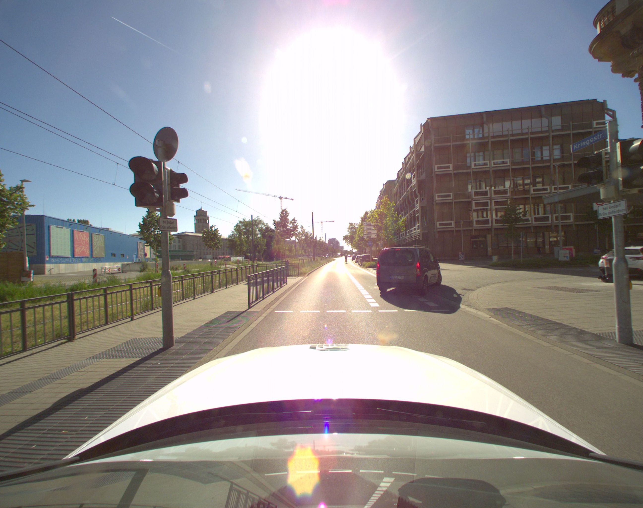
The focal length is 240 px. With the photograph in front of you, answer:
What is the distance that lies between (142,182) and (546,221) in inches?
1716

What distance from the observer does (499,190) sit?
40.1m

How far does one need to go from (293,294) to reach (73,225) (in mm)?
50425

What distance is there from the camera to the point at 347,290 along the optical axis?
10.0m

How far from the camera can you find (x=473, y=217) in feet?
110

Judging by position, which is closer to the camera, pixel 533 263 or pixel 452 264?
pixel 533 263

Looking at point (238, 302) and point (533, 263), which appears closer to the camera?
point (238, 302)

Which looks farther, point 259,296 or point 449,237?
point 449,237

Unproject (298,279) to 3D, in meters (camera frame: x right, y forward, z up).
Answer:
(-1.66, 14.50, -1.61)

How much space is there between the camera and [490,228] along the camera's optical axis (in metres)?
34.4

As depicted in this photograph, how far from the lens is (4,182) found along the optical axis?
10289mm

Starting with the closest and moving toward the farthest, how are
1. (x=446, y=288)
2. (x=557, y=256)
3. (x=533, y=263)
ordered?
(x=446, y=288)
(x=533, y=263)
(x=557, y=256)

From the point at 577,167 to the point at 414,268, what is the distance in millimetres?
4796

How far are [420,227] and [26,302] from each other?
124 ft

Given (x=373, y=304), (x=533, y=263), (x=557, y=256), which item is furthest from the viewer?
(x=557, y=256)

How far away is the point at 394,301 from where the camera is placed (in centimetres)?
767

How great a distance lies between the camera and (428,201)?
36.0 m

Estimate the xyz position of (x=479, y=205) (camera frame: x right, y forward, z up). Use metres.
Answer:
(22.02, 34.58, 6.75)

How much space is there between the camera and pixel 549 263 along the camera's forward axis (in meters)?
19.5

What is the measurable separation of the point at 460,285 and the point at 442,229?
85.2 ft

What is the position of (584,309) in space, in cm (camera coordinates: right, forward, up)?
(630, 587, -137)

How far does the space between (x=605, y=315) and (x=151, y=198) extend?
9.14 metres

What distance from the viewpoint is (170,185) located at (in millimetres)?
4220
